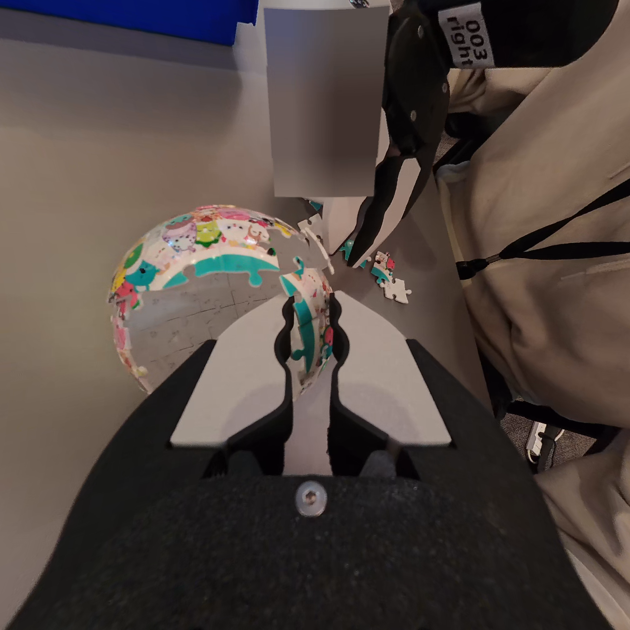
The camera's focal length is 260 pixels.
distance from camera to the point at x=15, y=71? Around 21.5 cm.
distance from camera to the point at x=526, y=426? Around 125.1 cm.
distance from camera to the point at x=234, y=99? Around 28.2 cm.
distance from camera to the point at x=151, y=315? Around 11.2 cm.
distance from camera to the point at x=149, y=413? Around 6.9 cm.
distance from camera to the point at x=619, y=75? Around 24.3 cm.
